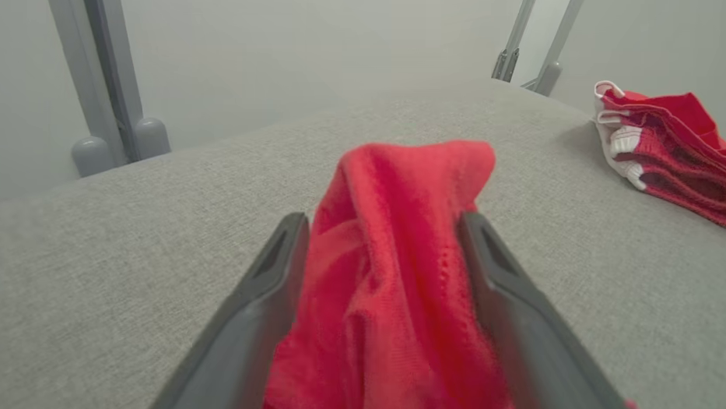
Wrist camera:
how far away is pixel [607, 124] from the camera in this shot
Report lengths in cm.
Answer:
Approx. 30.0 centimeters.
Please report the distance between the lens and pixel [188, 114]. Report lengths in cm.
Answer:
Approx. 58.0 centimeters.
Estimate the camera's range to pixel [128, 39]. Report lengths in cm.
Answer:
Approx. 46.9 centimeters.
